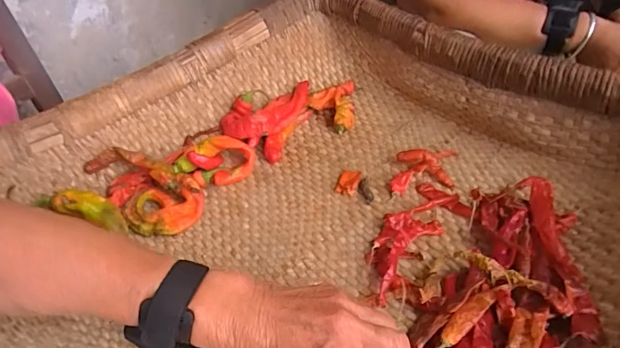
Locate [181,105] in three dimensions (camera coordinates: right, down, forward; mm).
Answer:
(-161, -86, 524)

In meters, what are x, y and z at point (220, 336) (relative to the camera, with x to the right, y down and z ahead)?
(-0.058, 0.105, 0.271)

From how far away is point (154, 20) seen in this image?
3.162ft

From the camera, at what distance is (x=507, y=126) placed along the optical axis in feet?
1.65

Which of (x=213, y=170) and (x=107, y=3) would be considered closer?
(x=213, y=170)

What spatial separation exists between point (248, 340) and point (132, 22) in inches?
33.87

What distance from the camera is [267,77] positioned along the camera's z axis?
58.0cm

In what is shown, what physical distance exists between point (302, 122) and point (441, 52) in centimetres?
19.7

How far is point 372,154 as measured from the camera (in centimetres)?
52.5

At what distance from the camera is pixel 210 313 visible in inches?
10.74

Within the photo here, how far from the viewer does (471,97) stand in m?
0.52

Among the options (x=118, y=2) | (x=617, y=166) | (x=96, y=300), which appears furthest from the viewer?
(x=118, y=2)

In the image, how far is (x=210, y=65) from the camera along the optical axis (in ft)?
1.78

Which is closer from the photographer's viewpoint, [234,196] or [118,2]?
[234,196]

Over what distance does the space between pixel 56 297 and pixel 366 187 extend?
308mm

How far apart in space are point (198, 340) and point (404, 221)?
0.23 m

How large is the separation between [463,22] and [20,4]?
0.71m

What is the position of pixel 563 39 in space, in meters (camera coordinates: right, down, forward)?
(0.328, -0.174, 0.541)

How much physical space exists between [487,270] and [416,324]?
7.7 centimetres

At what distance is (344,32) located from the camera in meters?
0.63

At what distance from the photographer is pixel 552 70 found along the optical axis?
44.0 centimetres

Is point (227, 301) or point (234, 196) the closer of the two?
point (227, 301)

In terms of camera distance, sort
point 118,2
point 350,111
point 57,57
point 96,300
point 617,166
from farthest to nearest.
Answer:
1. point 118,2
2. point 57,57
3. point 350,111
4. point 617,166
5. point 96,300
